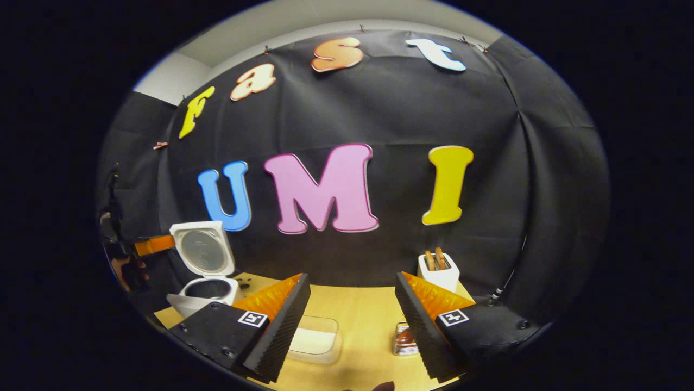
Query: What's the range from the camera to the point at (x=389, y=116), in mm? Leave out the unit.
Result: 490
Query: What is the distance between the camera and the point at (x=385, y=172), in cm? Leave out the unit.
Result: 52.8
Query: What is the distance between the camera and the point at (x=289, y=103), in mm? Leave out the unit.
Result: 532
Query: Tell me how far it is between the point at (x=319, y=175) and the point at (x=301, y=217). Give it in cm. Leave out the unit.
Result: 17.4
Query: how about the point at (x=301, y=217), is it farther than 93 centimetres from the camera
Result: No.
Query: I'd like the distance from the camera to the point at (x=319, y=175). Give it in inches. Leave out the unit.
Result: 21.4
